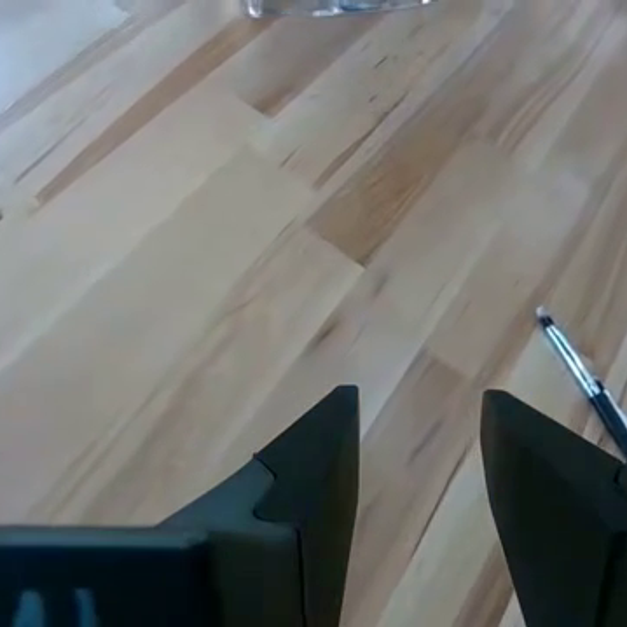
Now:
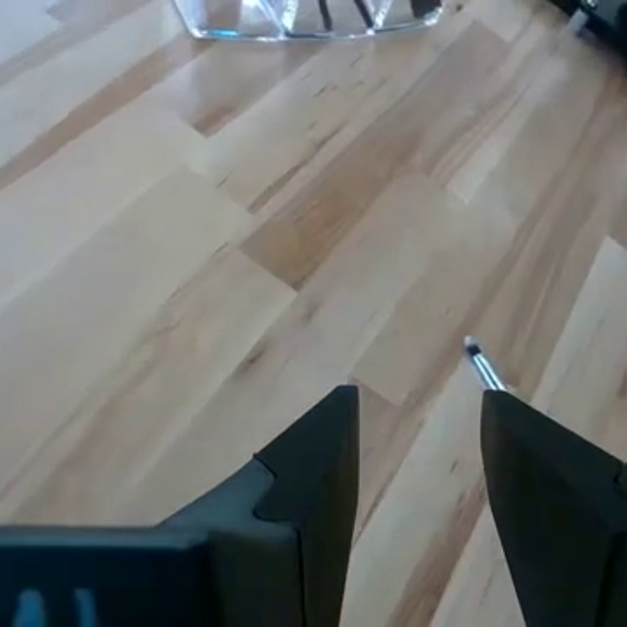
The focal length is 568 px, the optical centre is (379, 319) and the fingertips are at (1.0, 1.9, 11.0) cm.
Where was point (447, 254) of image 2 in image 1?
[516, 223]
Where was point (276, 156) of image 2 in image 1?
[338, 131]
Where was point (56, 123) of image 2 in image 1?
[127, 110]
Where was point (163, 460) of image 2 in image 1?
[242, 433]
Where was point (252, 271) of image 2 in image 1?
[319, 248]
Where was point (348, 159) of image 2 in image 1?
[410, 131]
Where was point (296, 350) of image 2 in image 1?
[366, 324]
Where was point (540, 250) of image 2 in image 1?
[613, 216]
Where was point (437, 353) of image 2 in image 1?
[509, 324]
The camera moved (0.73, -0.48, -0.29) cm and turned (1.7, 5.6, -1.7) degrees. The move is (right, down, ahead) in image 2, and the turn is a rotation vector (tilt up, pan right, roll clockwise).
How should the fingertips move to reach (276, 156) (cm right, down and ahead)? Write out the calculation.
Match in image 1: (338, 131)
Lens distortion: small
Without the rotation = (338, 131) rotated by (-1.7, -5.6, 1.7) degrees = (288, 146)
Disparity in x = 288 - 276 = 12 px
Pixels from centre = 288 - 379 = -91 px
Depth = (focal length * move right - pixels from centre * move ahead) / disparity = (568 * 0.73 - (-91) * (-0.29)) / 12 = (414.64 - 26.39) / 12 = 388.25 / 12 = 32.4 cm
Right of the camera = (x - centre x) * depth / focal length = (276 - 379) * 32.4 / 568 = -5.9 cm
Down from the camera = (y - centre y) * depth / focal length = (156 - 319) * 32.4 / 568 = -9.3 cm
Offset = (right, down, depth) - fingertips = (-5.9, -9.3, 32.4) - (1.0, 1.9, 11.0) = (-6.9, -11.2, 21.4) cm
Is that point where the fingertips would close? no
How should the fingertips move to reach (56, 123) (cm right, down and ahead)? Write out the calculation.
Match in image 1: (127, 110)
Lens distortion: small
Without the rotation = (127, 110) rotated by (-1.7, -5.6, 1.7) degrees = (67, 111)
Disparity in y = 111 - 123 = -12 px
Pixels from centre = 111 - 319 = -208 px
Depth = (focal length * move down - pixels from centre * move ahead) / disparity = (568 * (-0.48) - (-208) * (-0.29)) / (-12) = (-272.64 - 60.32) / (-12) = -332.96 / (-12) = 27.7 cm
Right of the camera ~ -15.9 cm
Down from the camera ~ -9.7 cm
Offset = (right, down, depth) - fingertips = (-15.9, -9.7, 27.7) - (1.0, 1.9, 11.0) = (-16.9, -11.6, 16.7) cm
Is that point where the fingertips would close? no
